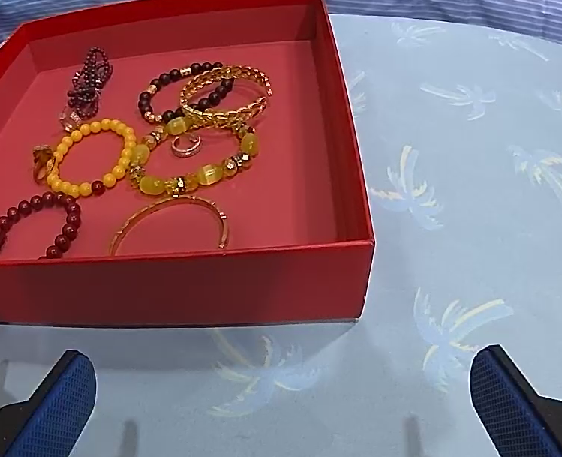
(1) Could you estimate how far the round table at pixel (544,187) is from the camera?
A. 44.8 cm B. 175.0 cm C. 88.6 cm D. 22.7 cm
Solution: D
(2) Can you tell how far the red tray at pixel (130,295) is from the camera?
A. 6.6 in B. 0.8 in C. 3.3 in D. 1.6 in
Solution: A
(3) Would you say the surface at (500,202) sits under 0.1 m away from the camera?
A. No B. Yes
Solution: A
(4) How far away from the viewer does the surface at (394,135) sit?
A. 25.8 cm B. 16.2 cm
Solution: A
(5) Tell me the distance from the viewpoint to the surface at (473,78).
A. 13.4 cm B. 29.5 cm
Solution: B
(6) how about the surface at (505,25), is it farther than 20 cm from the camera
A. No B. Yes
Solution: B
